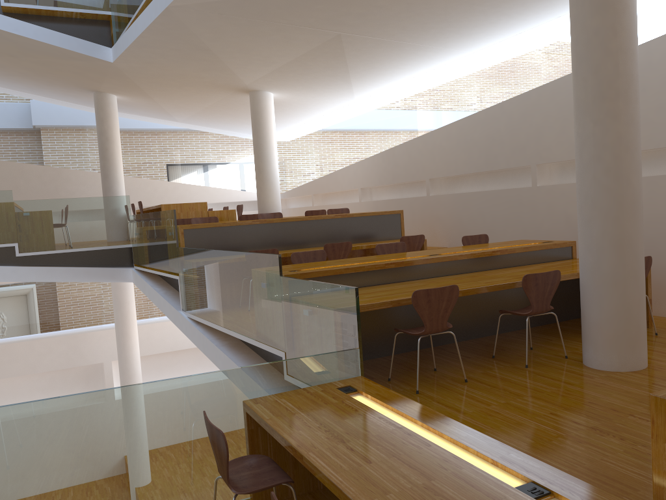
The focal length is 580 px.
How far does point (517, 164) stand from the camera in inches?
284

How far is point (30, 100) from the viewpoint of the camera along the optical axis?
41.2ft

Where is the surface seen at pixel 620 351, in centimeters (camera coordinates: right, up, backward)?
(200, -71, -402)

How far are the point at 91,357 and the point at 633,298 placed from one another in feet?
39.3

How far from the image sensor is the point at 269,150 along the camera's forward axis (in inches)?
405

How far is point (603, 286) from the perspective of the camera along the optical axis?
403 cm

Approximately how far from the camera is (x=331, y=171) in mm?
12216

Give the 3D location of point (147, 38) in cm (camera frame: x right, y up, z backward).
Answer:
(-239, 272, -744)

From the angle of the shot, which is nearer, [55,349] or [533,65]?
[533,65]

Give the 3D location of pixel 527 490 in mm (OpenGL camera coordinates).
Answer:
(686, -846, -2031)

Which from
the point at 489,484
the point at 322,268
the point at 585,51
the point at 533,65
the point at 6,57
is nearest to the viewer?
the point at 489,484

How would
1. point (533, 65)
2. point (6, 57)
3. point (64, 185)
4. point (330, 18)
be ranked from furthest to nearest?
point (64, 185)
point (6, 57)
point (533, 65)
point (330, 18)

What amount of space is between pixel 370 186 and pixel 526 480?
8.67 meters

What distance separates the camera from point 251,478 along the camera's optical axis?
2771mm

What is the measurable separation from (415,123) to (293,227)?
3.09 metres

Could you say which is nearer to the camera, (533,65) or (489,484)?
(489,484)

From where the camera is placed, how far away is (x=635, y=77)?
12.9 ft

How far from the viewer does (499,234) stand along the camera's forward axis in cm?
763

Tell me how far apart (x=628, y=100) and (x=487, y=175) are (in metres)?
4.15

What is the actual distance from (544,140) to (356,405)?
4.93 meters

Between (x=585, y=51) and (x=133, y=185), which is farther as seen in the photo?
(x=133, y=185)

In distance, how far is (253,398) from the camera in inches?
131

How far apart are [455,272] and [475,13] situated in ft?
10.0
